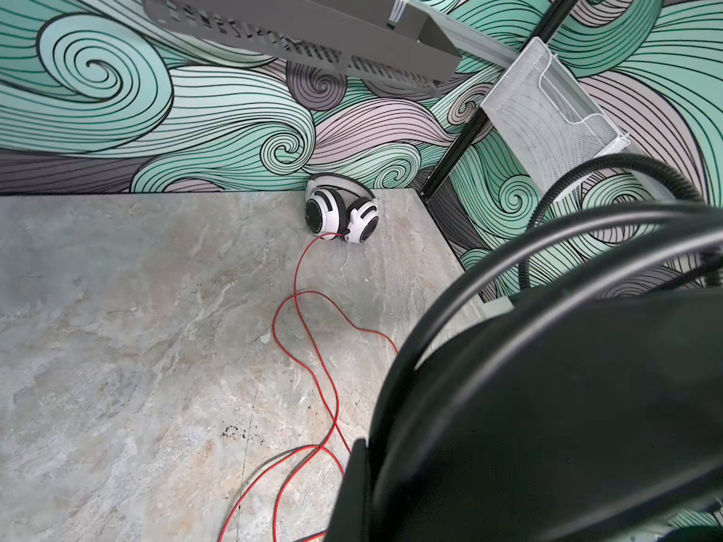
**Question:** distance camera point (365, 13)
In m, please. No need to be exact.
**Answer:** 0.48 metres.

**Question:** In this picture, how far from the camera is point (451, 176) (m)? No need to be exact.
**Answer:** 0.92 metres.

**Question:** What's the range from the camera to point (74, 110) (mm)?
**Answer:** Its depth is about 462 millimetres.

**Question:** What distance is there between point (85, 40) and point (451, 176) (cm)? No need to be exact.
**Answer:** roughly 80 centimetres

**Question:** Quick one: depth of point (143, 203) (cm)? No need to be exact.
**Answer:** The camera is 57 centimetres from point (143, 203).

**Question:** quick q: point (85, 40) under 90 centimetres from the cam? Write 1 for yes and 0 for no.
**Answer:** 1

